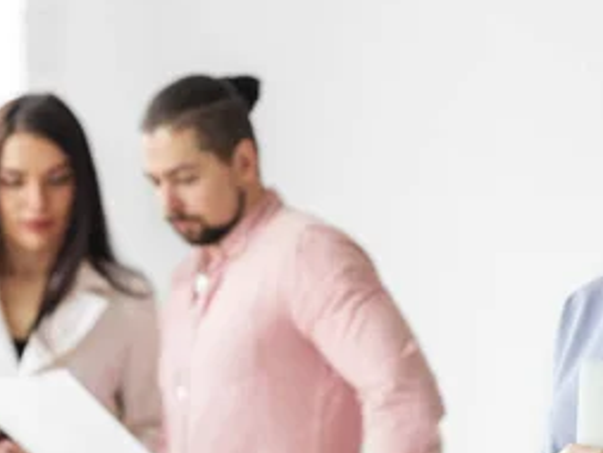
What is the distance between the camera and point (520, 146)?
6744 millimetres

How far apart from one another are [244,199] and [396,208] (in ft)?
13.5

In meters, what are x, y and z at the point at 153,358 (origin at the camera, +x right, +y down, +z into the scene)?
(-0.25, 0.22, 3.04)

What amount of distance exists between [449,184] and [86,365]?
12.9 ft

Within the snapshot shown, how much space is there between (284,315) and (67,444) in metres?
0.42

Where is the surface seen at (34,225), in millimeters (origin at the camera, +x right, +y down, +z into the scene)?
(-436, -2, 2924)

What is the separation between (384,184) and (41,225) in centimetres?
398

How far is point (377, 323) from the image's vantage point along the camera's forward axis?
259 centimetres

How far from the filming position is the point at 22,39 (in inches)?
256

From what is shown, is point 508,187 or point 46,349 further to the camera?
point 508,187

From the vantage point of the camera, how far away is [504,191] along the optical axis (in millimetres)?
6750

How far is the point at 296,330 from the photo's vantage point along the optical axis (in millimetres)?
2649

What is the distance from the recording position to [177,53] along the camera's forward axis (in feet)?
23.0

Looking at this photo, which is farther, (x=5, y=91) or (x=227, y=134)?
(x=5, y=91)

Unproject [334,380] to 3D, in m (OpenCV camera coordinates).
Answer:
(0.05, 0.23, 2.69)

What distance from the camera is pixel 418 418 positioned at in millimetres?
2617

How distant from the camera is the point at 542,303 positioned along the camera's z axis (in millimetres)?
6735

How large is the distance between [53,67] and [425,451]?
4.39m

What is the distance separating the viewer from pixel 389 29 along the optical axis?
6853 mm

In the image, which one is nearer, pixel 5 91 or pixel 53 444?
pixel 53 444

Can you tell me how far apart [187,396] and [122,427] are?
4.3 inches
